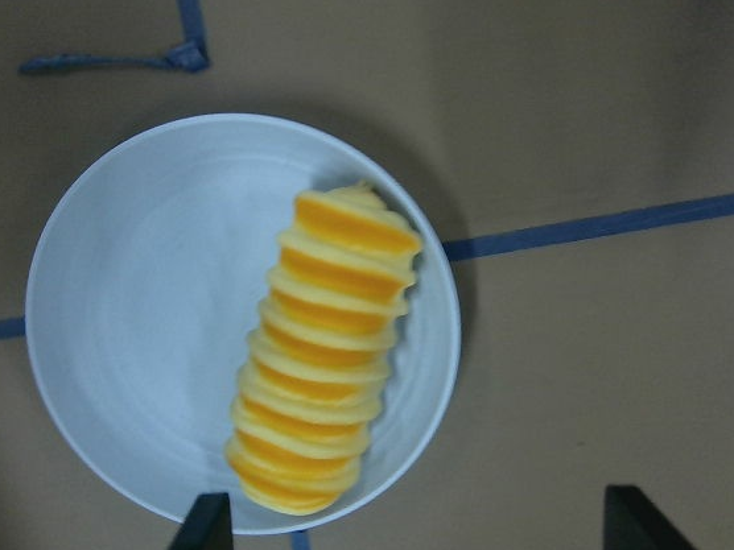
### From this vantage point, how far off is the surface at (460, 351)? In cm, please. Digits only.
30.4

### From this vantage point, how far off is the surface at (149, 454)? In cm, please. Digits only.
31.5

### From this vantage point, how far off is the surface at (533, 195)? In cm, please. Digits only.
28.5

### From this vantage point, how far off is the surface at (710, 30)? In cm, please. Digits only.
26.4

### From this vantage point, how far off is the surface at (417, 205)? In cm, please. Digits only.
28.9

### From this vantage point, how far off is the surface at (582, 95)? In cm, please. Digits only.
27.3

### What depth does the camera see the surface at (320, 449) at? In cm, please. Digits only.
26.9

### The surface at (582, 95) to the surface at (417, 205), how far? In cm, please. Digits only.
8.7

